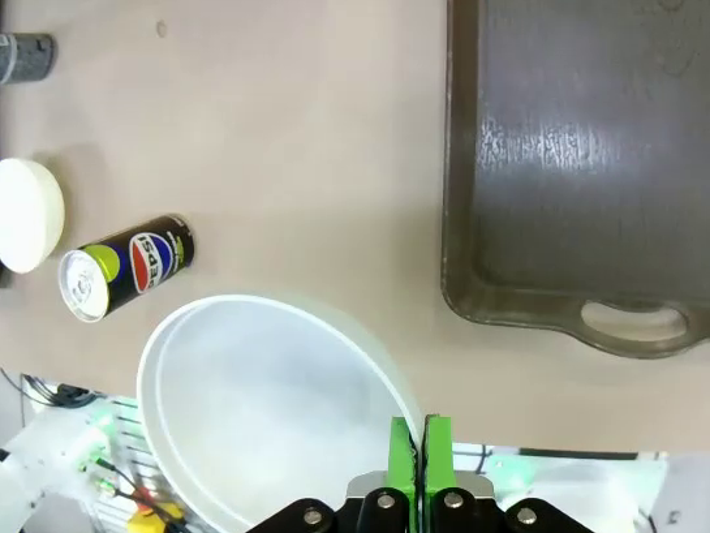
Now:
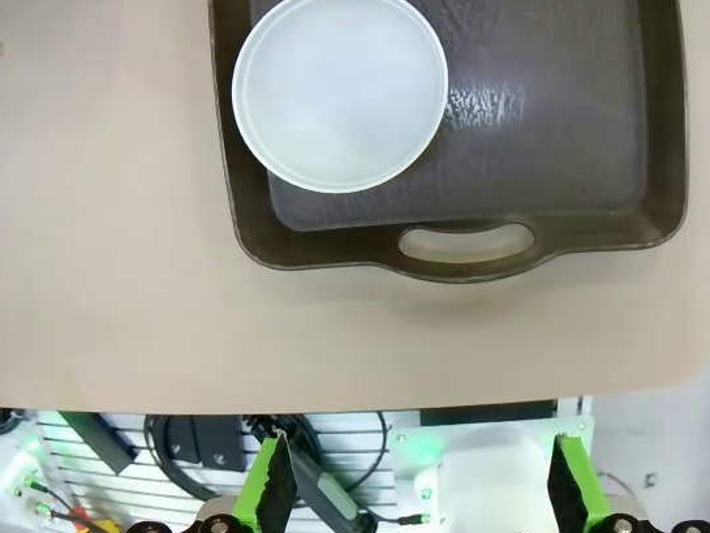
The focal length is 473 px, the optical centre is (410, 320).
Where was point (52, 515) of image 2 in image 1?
[116, 493]
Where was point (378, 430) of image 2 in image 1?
[478, 454]
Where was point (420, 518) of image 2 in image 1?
out of view
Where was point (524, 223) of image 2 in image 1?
[680, 310]
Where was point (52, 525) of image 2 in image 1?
[109, 501]
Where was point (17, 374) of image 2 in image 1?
[131, 365]
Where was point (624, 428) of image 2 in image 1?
hidden
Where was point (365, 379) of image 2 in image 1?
[515, 421]
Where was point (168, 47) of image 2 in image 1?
[383, 82]
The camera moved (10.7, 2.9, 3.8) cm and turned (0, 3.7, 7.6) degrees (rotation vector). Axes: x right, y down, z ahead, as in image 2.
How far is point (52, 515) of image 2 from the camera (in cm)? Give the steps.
In image 1: (116, 493)
Lens distortion: too large to triangulate
Depth ~ 57.8 cm
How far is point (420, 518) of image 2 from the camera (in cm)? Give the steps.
In image 1: out of view, so can't triangulate
Depth ~ 53.7 cm
